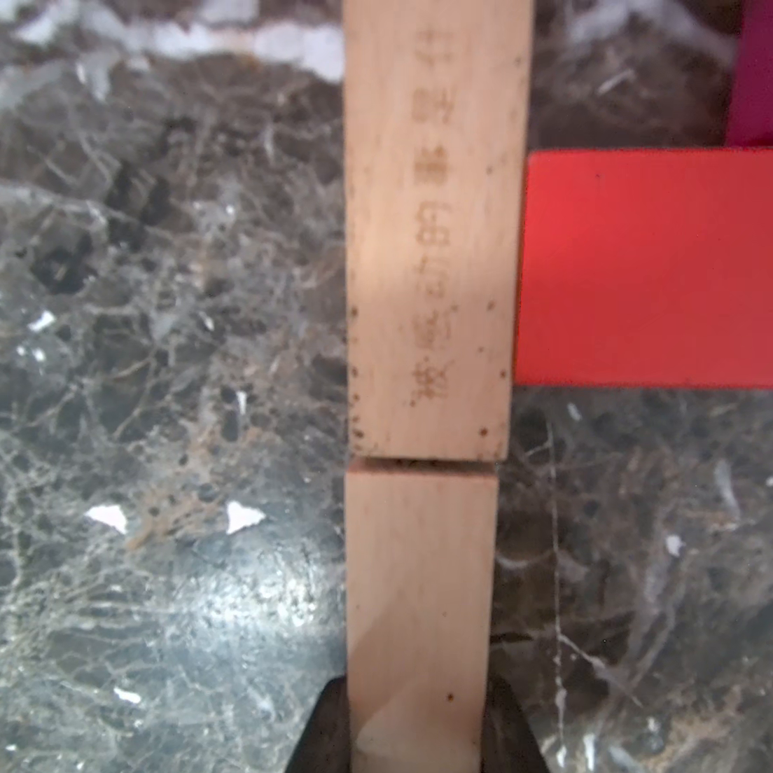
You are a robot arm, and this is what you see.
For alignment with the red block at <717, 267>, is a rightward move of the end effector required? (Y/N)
Y
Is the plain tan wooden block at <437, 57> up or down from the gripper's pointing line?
up
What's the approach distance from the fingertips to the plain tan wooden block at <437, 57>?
approx. 0.013 m
